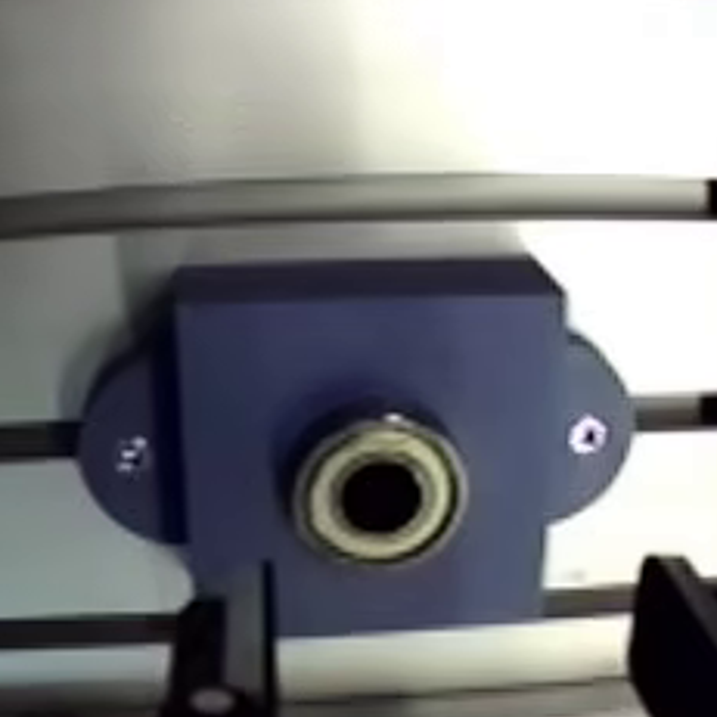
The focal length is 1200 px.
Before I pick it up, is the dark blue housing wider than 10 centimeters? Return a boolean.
false

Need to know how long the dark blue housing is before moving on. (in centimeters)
roughly 11.9 centimeters

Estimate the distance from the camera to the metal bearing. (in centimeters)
roughly 23.4 centimeters

